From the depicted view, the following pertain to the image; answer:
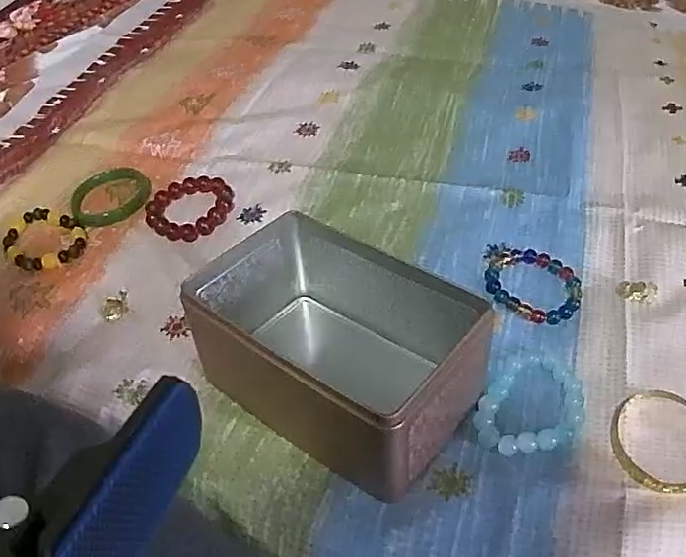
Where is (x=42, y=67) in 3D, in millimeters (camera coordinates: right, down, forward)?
(-414, -265, 707)

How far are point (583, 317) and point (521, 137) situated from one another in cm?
20.3

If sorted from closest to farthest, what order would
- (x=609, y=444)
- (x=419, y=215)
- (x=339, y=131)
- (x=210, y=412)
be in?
1. (x=609, y=444)
2. (x=210, y=412)
3. (x=419, y=215)
4. (x=339, y=131)

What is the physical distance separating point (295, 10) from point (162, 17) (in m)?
0.201

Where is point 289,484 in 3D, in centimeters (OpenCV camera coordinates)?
(-3.1, 10.7, 30.4)

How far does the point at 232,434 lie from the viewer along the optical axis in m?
0.329

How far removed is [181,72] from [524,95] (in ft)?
1.249

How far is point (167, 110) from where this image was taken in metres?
0.592

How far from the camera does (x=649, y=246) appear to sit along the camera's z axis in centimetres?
39.8

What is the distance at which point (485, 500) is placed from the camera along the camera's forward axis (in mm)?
285

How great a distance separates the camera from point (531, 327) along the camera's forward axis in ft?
1.199

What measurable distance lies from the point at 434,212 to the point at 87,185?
1.026 feet

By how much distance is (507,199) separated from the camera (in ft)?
1.461

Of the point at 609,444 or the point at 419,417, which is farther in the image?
the point at 609,444

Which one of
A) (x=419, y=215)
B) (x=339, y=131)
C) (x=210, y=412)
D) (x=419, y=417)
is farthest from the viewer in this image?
(x=339, y=131)

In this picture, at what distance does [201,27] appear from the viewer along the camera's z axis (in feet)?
2.412

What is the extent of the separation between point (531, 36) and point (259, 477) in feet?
1.861

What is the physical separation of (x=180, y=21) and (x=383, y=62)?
0.332 metres

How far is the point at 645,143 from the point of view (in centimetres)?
47.8

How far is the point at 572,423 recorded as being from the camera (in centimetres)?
31.0

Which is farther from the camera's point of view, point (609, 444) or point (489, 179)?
point (489, 179)

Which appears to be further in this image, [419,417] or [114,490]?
[419,417]

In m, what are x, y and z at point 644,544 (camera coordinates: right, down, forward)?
(0.141, 0.136, 0.252)
